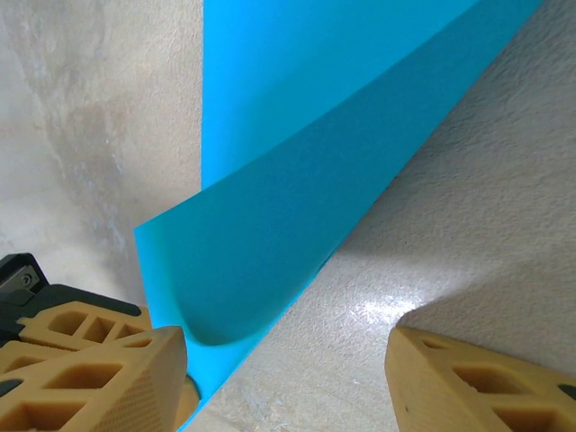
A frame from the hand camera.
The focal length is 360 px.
(1) With a tolerance of 2.3 cm, is the gripper pointed at the paper at (298,207)?
Solution: no
